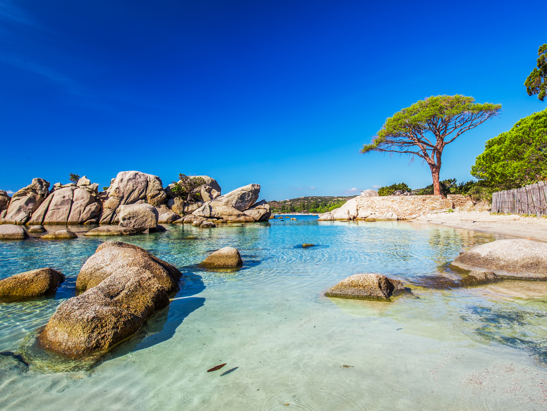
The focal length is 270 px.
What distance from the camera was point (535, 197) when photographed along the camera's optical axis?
1591 cm

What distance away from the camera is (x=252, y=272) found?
316 inches

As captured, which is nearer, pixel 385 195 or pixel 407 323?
pixel 407 323

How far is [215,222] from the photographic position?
35.4 metres

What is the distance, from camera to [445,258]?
9168 millimetres

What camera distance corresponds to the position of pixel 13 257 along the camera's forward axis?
10221mm

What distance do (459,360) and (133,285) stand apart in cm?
483

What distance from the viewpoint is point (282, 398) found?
8.17 ft

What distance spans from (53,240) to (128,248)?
42.3 ft

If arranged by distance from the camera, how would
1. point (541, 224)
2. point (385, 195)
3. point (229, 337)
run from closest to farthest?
point (229, 337)
point (541, 224)
point (385, 195)

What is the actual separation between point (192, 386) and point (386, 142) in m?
36.6

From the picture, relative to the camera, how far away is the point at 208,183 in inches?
2038

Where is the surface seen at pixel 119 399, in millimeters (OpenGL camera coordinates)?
(-1420, -1790, -2525)

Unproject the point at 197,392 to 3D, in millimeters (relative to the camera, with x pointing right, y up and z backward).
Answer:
(-728, -1785, -2611)

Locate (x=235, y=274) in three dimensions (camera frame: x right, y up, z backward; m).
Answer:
(-1.08, -1.98, -7.84)

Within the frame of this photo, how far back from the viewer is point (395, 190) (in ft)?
133

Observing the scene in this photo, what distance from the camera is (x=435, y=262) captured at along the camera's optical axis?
8682mm

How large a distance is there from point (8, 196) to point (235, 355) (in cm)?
4109

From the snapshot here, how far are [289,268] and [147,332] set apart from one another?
5.07 meters

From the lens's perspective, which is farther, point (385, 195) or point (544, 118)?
point (385, 195)

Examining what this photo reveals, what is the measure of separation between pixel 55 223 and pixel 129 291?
3365 cm

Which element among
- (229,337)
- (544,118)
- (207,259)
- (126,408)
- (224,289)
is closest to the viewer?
(126,408)

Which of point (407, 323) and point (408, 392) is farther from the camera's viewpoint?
point (407, 323)
